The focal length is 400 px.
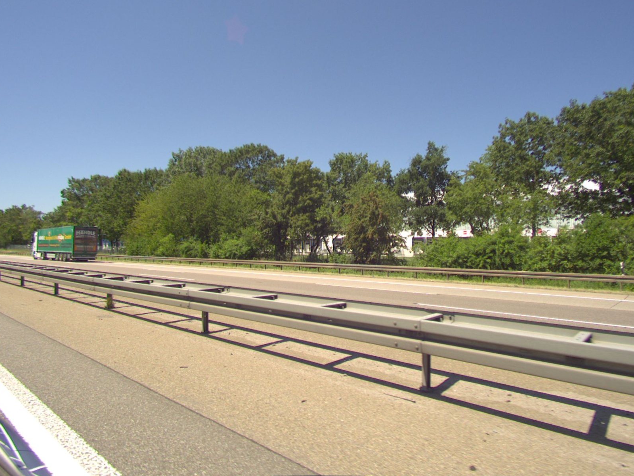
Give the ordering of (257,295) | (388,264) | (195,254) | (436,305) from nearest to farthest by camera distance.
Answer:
(436,305) → (257,295) → (388,264) → (195,254)

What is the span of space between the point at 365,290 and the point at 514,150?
26.3 m

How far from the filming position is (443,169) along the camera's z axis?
140 ft

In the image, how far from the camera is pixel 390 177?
154 ft

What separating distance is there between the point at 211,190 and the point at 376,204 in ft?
79.2

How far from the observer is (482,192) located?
115 ft

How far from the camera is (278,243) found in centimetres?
3596

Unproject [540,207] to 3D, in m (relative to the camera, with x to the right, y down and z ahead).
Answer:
(17.86, -2.37, 31.56)

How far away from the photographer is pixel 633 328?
25.5 feet

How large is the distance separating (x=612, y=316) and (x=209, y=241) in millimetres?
42885

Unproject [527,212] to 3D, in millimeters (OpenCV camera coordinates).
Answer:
(18007, -2137, 33776)

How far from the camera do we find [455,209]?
40.0 meters

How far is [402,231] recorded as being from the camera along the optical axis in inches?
1350

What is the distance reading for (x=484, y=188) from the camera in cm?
3479

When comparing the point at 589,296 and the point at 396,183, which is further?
the point at 396,183

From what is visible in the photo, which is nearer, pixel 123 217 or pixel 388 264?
pixel 388 264

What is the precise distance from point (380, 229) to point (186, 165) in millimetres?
44376

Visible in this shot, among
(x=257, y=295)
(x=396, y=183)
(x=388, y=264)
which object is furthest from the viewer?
(x=396, y=183)

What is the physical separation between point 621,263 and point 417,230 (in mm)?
20253

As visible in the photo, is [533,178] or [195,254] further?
[195,254]

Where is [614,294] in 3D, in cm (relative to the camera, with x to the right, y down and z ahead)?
(1245, 231, 1648)

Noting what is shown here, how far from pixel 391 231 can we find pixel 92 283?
23.0 meters

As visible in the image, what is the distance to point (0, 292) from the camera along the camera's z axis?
12.6 m
